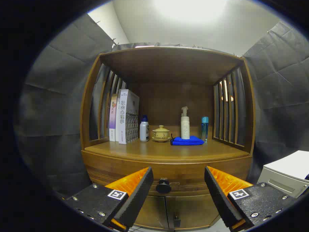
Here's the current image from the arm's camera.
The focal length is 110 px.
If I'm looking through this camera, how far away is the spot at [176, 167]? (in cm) It's about 24.9 centimeters away.
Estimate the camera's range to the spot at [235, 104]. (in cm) About 32.6 centimeters from the camera.
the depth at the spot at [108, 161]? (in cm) I'd estimate 27.9 centimeters.
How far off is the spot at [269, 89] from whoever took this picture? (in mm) Close to 564 millimeters.
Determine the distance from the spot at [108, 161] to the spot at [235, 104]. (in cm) roughly 48.4 centimeters
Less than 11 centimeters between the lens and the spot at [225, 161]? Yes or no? no
